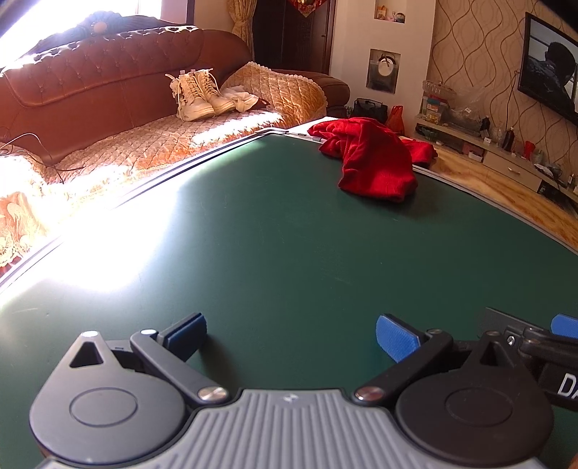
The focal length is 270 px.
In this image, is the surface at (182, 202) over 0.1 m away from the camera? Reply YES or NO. YES
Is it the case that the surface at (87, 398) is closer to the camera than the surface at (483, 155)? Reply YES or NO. YES
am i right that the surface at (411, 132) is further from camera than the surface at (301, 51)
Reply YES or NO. NO
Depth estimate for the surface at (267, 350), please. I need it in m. ~0.15 m
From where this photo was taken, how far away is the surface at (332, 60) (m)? ~1.82 m
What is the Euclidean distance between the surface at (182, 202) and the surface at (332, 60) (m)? ~2.25 m
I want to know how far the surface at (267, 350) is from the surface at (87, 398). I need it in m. ~0.11 m
